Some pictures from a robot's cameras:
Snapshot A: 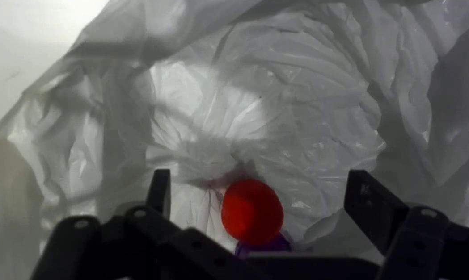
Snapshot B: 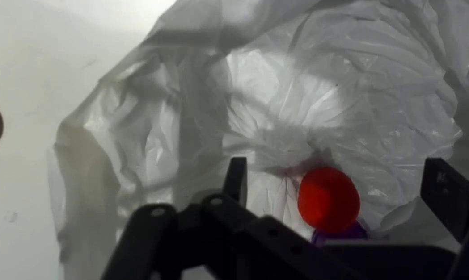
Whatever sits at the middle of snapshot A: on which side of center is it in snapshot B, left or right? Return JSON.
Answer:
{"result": "right"}
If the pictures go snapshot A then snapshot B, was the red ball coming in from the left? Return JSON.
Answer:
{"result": "yes"}
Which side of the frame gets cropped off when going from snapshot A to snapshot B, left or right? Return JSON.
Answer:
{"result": "right"}
